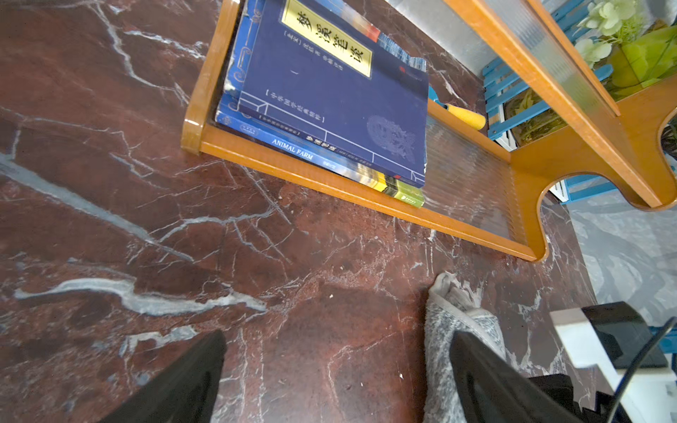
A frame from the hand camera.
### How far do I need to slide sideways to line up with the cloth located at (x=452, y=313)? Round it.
right 0.11 m

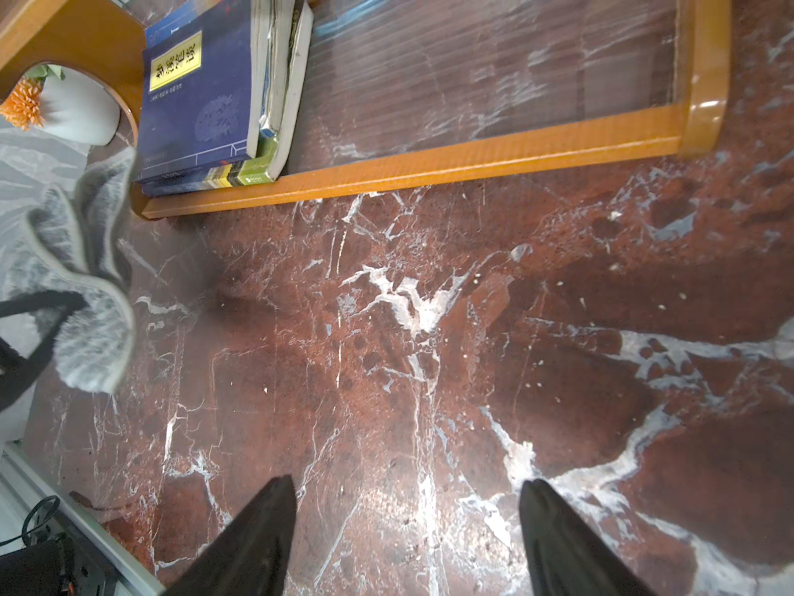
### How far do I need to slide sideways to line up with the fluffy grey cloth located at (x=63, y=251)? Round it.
left 0.24 m

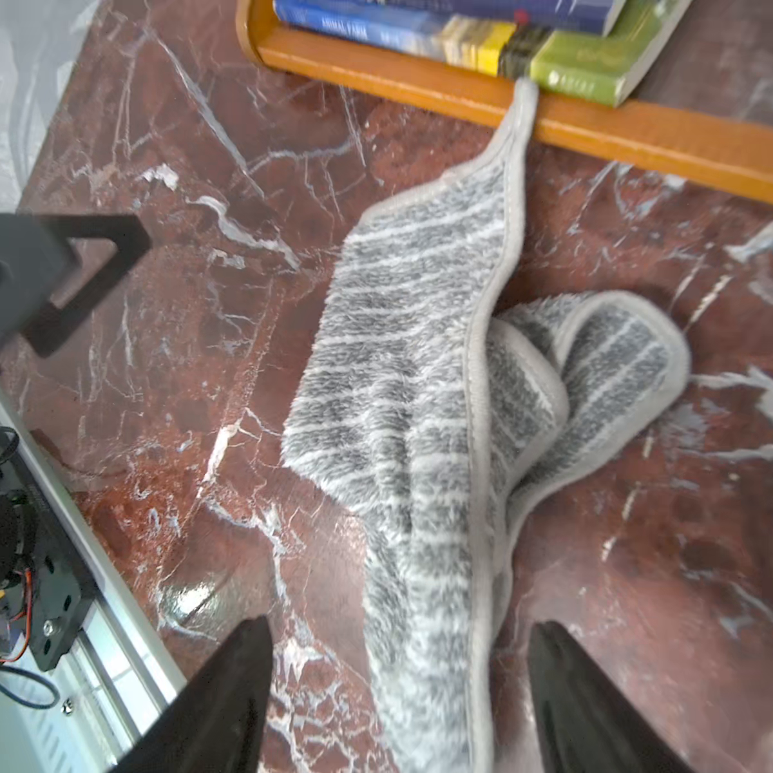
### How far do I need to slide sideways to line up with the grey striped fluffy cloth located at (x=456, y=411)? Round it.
right 0.02 m

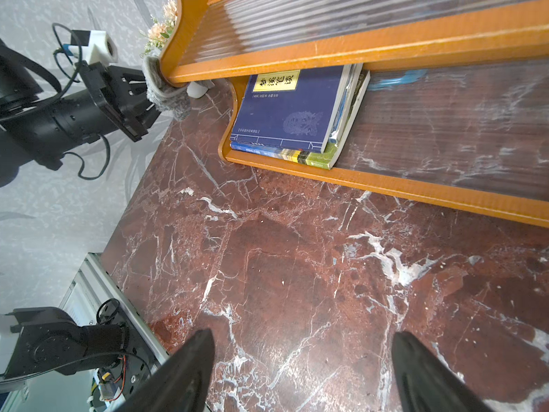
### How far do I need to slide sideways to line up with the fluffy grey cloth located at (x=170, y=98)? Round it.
left 0.20 m

